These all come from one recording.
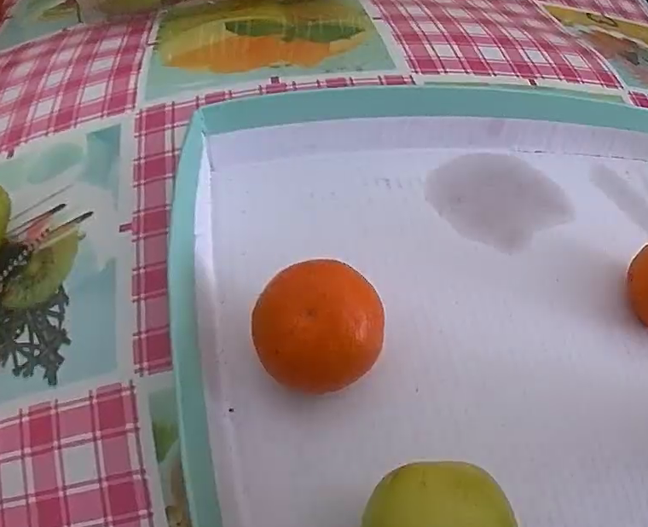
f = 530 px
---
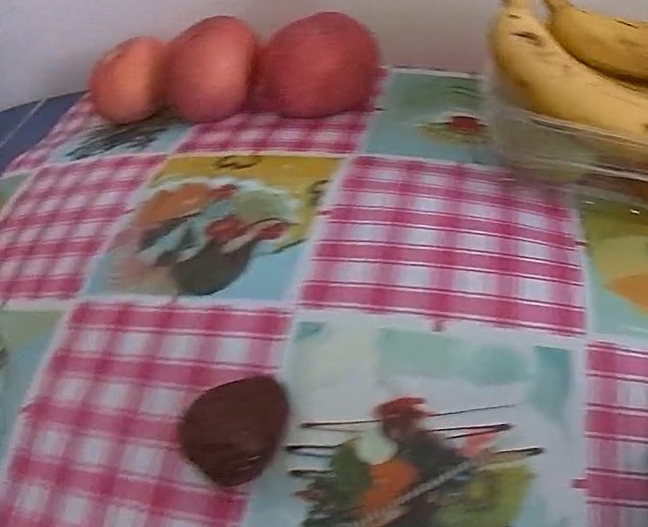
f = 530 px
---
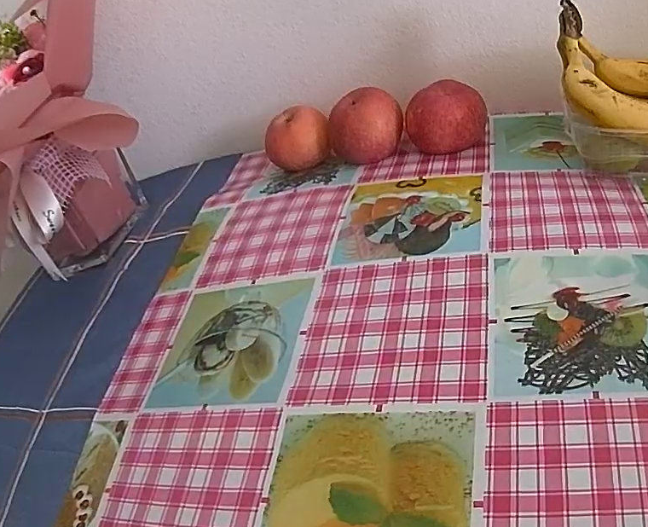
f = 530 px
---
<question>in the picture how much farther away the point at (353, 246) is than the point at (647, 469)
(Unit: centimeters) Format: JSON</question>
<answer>{"result_cm": 19.2}</answer>
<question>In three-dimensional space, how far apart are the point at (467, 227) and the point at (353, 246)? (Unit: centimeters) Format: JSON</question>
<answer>{"result_cm": 8.3}</answer>
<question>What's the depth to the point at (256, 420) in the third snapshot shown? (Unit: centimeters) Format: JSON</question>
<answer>{"result_cm": 29.3}</answer>
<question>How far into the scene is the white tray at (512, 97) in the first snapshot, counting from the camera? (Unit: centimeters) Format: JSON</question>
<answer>{"result_cm": 18.2}</answer>
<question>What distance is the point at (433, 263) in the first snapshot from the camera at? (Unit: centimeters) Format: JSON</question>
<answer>{"result_cm": 16.5}</answer>
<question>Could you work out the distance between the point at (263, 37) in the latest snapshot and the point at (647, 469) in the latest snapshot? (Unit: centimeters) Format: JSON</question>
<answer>{"result_cm": 52.2}</answer>
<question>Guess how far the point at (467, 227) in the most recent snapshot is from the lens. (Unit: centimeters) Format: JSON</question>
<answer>{"result_cm": 36.2}</answer>
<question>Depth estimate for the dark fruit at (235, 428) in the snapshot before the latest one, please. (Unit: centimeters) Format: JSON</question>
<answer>{"result_cm": 15.5}</answer>
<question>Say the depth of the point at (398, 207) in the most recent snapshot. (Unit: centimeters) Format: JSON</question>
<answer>{"result_cm": 40.4}</answer>
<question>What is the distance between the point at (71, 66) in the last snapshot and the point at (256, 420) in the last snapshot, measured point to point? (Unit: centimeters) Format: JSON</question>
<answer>{"result_cm": 37.8}</answer>
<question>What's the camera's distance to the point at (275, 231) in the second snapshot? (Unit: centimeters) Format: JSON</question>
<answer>{"result_cm": 24.6}</answer>
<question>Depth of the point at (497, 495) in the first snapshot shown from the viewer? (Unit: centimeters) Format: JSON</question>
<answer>{"result_cm": 9.6}</answer>
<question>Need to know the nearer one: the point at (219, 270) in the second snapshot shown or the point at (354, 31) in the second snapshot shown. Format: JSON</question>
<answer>{"result": "point at (219, 270) in the second snapshot shown"}</answer>
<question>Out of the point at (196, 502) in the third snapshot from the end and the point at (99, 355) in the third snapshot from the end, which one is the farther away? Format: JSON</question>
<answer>{"result": "point at (99, 355) in the third snapshot from the end"}</answer>
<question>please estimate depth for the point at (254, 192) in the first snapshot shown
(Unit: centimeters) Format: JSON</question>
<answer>{"result_cm": 17.9}</answer>
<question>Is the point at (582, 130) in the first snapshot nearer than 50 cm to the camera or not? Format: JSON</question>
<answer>{"result": true}</answer>
